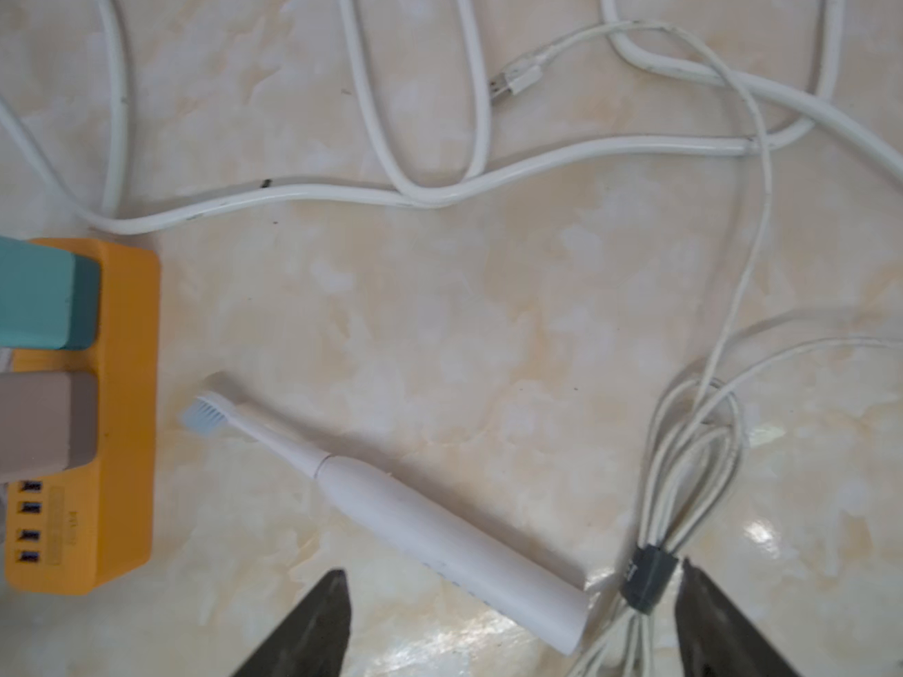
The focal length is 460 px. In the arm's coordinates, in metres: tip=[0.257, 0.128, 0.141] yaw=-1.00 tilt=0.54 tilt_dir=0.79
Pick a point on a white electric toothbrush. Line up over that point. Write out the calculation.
White electric toothbrush: pixel (512, 583)
Going straight down, the gripper lands at: (550, 470)
Gap right in the picture ≈ -0.015 m
Gap up in the picture ≈ -0.042 m
Picture right, in the arm's axes = (cos(yaw), sin(yaw)) = (cos(-1.00), sin(-1.00)) = (0.540, -0.841)
Picture up, in the arm's axes = (-sin(yaw), cos(yaw)) = (0.841, 0.540)
Move = gap right × picture right + gap up × picture up = -0.015 × (0.540, -0.841) + (-0.042) × (0.841, 0.540) = (-0.043, -0.010) m
Goal = tip + move = (0.257, 0.128) + (-0.043, -0.010) = (0.214, 0.118) m
Distance to move = √((-0.043)² + (-0.010)²) = 0.044 m
Lined up already (within 0.02 m)? 0.044 ≥ 0.02, so no
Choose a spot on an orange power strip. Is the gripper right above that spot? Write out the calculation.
Orange power strip: pixel (80, 514)
Going straight down, the gripper lands at: (550, 470)
Gap right in the picture ≈ -0.214 m
Gap up in the picture ≈ -0.020 m
Picture right, in the arm's axes = (cos(yaw), sin(yaw)) = (cos(-1.00), sin(-1.00)) = (0.540, -0.841)
Picture up, in the arm's axes = (-sin(yaw), cos(yaw)) = (0.841, 0.540)
Move = gap right × picture right + gap up × picture up = -0.214 × (0.540, -0.841) + (-0.020) × (0.841, 0.540) = (-0.132, 0.169) m
Goal = tip + move = (0.257, 0.128) + (-0.132, 0.169) = (0.125, 0.297) m
Distance to move = √((-0.132)² + 0.169²) = 0.214 m
Lined up (within 0.02 m)? 0.214 ≥ 0.02, so no
